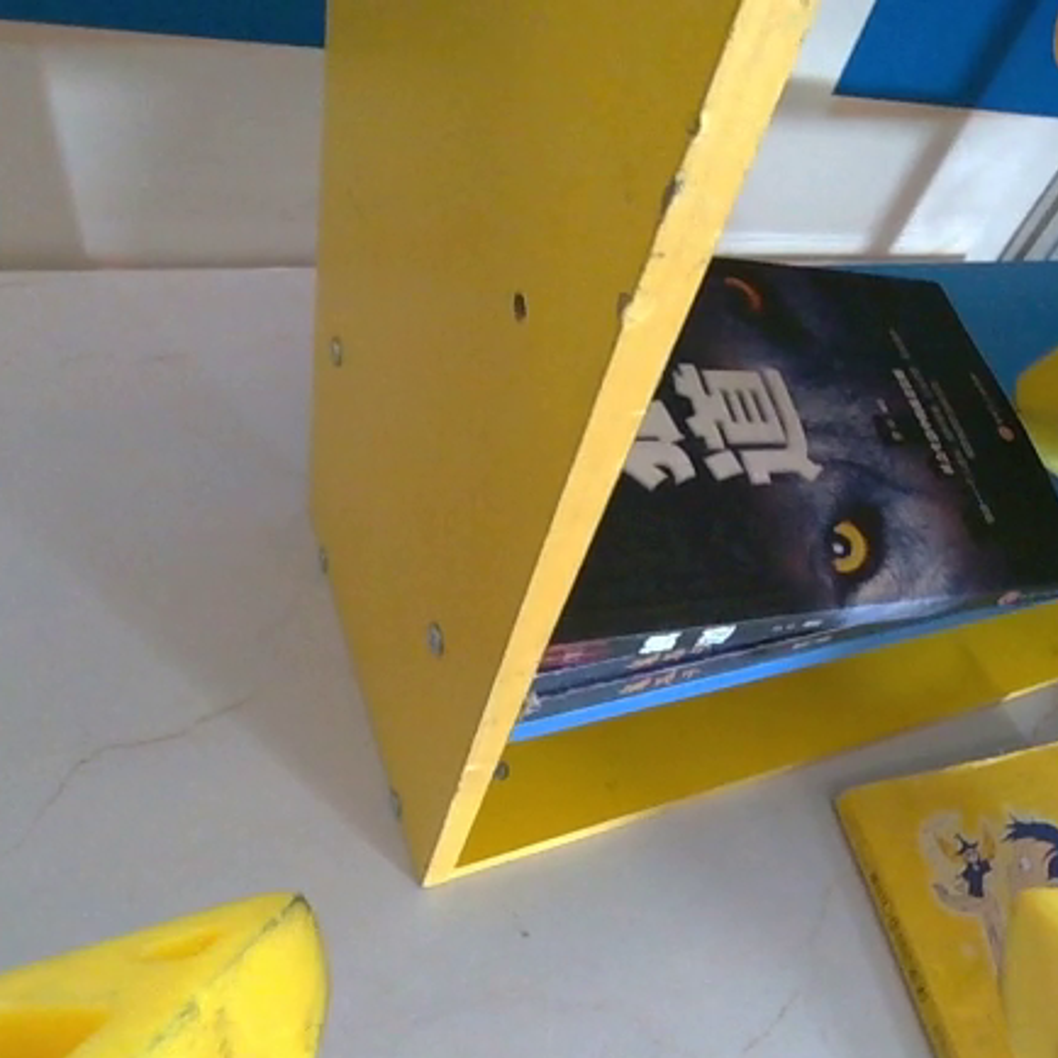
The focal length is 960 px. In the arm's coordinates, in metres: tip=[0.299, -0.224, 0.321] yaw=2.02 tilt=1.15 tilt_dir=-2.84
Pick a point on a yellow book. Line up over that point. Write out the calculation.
Yellow book: at (951, 842)
Going straight down, the gripper lands: below the picture
Offset right in the picture ≈ 0.240 m
Offset up in the picture ≈ 0.159 m
Picture right, in the arm's axes = (cos(yaw), sin(yaw)) = (cos(2.02), sin(2.02)) = (-0.434, 0.901)
Picture up, in the arm's axes = (-sin(yaw), cos(yaw)) = (-0.901, -0.434)
Move = offset right × picture right + offset up × picture up = 0.240 × (-0.434, 0.901) + 0.159 × (-0.901, -0.434) = (-0.247, 0.147) m
Target = tip + move = (0.299, -0.224) + (-0.247, 0.147) = (0.052, -0.077) m
Length of the move = √((-0.247)² + 0.147²) = 0.287 m
Already lined up (within 0.02 m)? 0.287 ≥ 0.02, so no
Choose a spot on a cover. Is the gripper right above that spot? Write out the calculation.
Cover: at (832, 469)
Going straight down, the gripper lands: below the picture
Offset right in the picture ≈ 0.098 m
Offset up in the picture ≈ 0.200 m
Picture right, in the arm's axes = (cos(yaw), sin(yaw)) = (cos(2.02), sin(2.02)) = (-0.434, 0.901)
Picture up, in the arm's axes = (-sin(yaw), cos(yaw)) = (-0.901, -0.434)
Move = offset right × picture right + offset up × picture up = 0.098 × (-0.434, 0.901) + 0.200 × (-0.901, -0.434) = (-0.223, 0.001) m
Target = tip + move = (0.299, -0.224) + (-0.223, 0.001) = (0.076, -0.223) m
Length of the move = √((-0.223)² + 0.001²) = 0.223 m
Lined up (within 0.02 m)? 0.223 ≥ 0.02, so no
